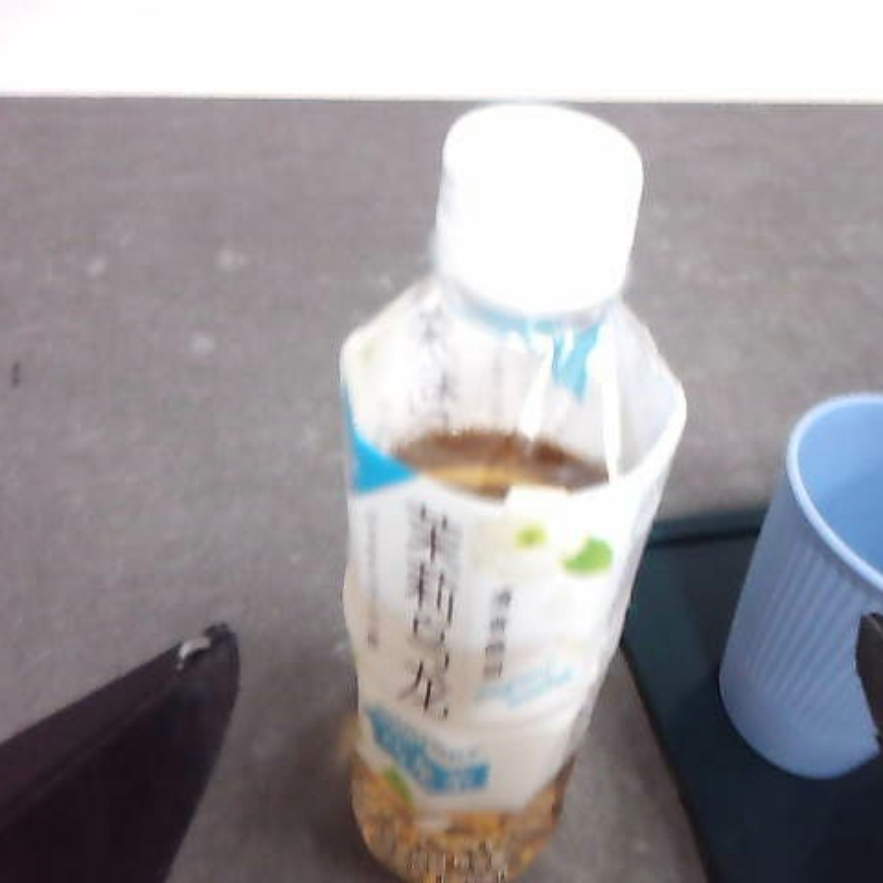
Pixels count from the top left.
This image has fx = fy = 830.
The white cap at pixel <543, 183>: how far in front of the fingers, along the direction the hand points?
22 millimeters more.
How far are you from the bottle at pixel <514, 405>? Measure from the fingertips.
Estimated at 38 millimeters.
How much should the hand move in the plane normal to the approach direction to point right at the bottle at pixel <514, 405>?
It's 7 millimeters left and 29 millimeters up in the gripper's frame.
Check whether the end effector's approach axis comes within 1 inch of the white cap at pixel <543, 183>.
no
